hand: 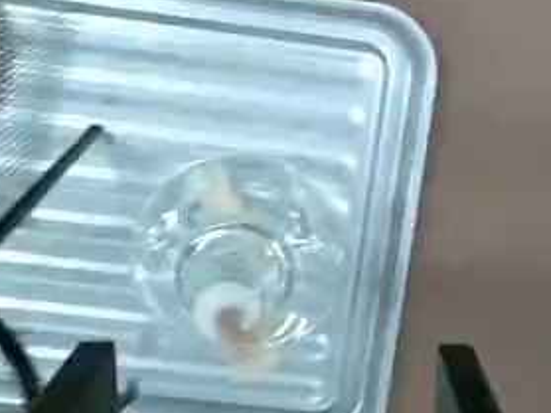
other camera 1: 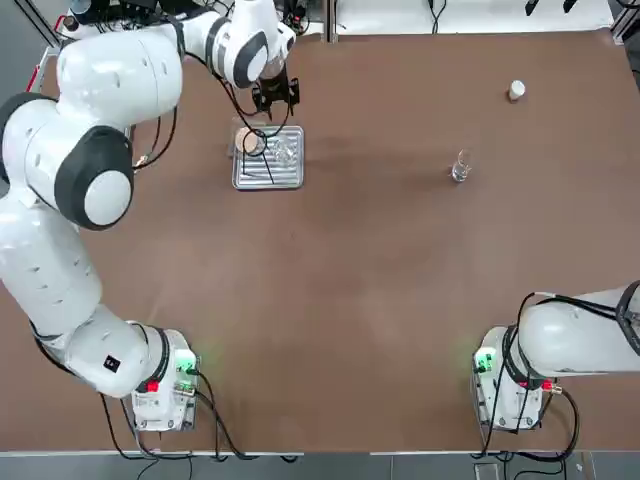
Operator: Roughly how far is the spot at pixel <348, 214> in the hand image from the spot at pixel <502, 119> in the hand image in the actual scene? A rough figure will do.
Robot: 0.08 meters
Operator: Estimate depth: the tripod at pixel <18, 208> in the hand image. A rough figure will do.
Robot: 0.33 meters
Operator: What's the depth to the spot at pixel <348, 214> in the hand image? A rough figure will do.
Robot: 0.33 meters
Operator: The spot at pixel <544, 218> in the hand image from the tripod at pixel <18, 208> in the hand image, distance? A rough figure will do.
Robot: 0.22 meters
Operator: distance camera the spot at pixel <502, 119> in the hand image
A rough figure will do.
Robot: 0.32 meters
